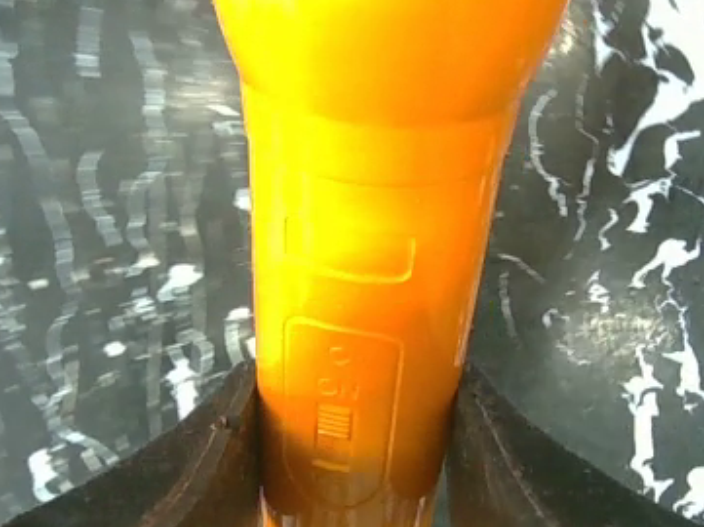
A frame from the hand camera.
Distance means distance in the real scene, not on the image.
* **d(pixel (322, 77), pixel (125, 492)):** 50 mm.
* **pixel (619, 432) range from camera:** 261 mm.
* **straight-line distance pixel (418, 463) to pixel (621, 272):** 148 mm.
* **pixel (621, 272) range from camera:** 248 mm.
